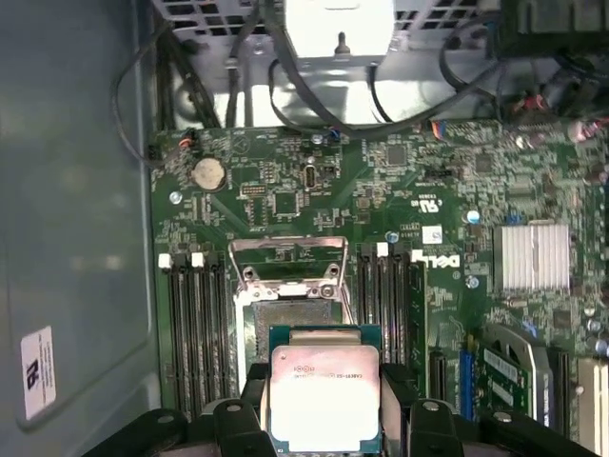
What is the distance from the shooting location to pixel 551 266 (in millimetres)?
243

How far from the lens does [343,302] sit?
0.251 m

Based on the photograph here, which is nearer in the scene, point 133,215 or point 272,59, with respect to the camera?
point 133,215

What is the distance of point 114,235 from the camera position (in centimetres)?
20.6

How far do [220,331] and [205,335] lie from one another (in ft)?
0.034

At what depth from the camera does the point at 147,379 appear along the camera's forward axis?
9.49 inches

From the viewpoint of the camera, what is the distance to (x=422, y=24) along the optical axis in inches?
9.71

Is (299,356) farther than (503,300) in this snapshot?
No

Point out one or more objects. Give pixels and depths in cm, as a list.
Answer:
- cpu (325,394): 14.9 cm

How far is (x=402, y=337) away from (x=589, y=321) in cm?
13.1

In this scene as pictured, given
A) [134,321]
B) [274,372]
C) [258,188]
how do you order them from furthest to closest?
[258,188], [134,321], [274,372]

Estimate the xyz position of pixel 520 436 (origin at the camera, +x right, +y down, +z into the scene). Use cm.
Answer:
(5.7, 5.3, 9.7)

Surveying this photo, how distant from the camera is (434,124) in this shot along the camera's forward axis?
0.761 feet

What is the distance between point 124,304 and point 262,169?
117mm

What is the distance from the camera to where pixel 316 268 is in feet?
0.829

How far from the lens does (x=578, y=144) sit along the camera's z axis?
0.251m

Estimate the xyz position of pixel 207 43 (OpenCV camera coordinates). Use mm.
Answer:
(-66, -132, 260)

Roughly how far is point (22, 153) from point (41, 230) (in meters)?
0.030
